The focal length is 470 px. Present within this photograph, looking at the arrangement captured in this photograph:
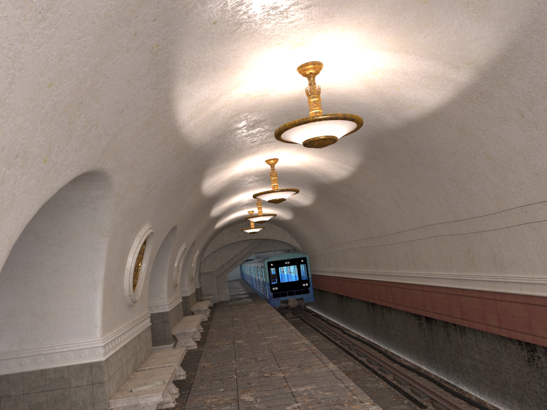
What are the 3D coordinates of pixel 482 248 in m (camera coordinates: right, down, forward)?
(3.30, 0.69, 7.47)

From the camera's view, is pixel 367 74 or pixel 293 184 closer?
pixel 367 74

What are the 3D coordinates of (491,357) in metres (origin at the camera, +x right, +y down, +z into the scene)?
(3.62, 2.53, 7.85)

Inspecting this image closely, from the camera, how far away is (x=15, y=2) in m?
2.07

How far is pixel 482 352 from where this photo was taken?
815 cm

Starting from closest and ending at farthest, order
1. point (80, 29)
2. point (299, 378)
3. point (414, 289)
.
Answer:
point (80, 29)
point (299, 378)
point (414, 289)

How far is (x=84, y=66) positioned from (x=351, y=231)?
11978mm

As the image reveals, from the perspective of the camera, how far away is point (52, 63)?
2588 millimetres

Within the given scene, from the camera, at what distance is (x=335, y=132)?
5.15 m

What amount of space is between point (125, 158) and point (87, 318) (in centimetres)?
209

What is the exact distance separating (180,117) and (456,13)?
2.88 meters

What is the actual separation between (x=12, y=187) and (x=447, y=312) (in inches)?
323

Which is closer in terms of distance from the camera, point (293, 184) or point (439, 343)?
point (439, 343)

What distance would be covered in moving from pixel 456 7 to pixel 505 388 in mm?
6150

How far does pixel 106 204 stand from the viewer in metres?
4.99

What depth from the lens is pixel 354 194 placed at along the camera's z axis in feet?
37.6

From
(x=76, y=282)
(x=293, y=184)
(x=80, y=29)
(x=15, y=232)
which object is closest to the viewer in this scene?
(x=80, y=29)

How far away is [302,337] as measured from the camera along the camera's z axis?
1118 centimetres

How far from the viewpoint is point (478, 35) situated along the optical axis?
4.40 metres

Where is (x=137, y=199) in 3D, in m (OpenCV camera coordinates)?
(-1.69, -0.07, 5.88)

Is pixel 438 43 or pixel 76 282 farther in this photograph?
pixel 76 282

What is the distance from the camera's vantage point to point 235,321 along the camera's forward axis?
15.9 metres

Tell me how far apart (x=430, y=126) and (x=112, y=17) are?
16.0 ft
